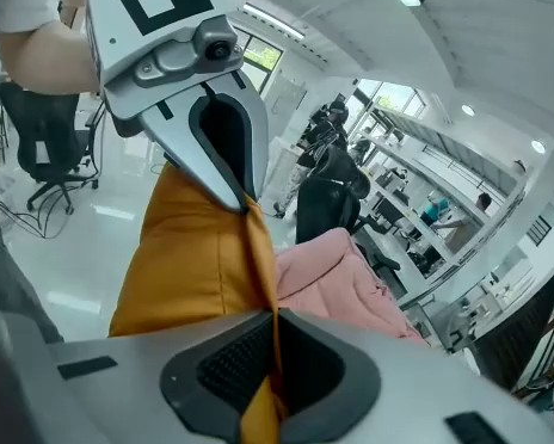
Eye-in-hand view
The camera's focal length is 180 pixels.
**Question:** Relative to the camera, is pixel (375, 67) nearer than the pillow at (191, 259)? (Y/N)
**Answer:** N

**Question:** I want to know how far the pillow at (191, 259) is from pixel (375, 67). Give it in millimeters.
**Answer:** roughly 4490 mm

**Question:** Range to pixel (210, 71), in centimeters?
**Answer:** 11.3 cm or so.

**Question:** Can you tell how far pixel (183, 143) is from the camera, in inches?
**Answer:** Maybe 4.6 in.

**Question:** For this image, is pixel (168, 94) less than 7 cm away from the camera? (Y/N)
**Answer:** N

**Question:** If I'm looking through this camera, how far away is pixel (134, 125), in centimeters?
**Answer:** About 10.9 cm from the camera.

